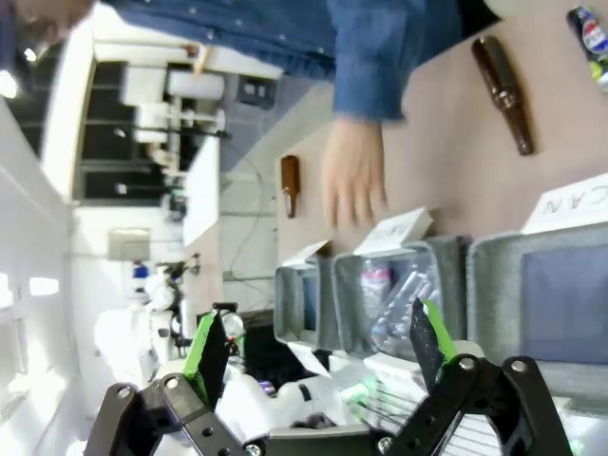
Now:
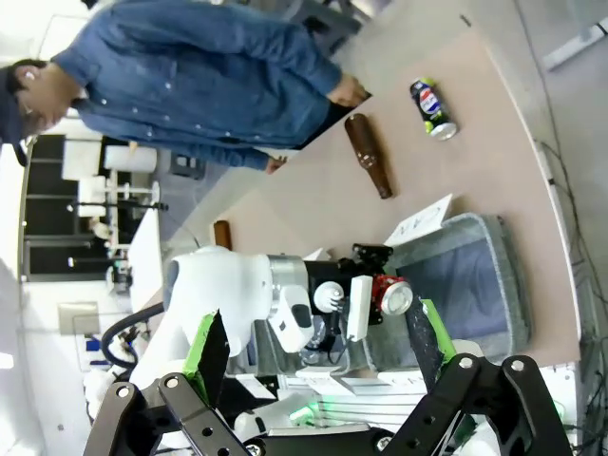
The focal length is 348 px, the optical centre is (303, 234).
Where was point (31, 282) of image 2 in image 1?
[84, 207]
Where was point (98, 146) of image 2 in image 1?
[162, 73]
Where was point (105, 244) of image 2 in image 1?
[163, 171]
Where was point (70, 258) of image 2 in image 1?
[122, 185]
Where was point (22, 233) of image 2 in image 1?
[78, 158]
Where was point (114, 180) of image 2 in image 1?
[178, 106]
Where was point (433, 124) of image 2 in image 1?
[602, 68]
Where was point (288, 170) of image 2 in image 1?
hidden
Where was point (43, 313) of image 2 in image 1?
[92, 239]
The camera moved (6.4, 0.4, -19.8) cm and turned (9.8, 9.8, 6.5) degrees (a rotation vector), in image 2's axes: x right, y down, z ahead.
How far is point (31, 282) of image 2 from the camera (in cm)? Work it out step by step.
In image 1: (84, 207)
Lens distortion: too large to triangulate
Depth by eye ≈ 439.7 cm
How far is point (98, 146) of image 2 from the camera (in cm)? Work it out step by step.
In image 1: (162, 73)
Lens distortion: too large to triangulate
Depth by eye ≈ 559.9 cm
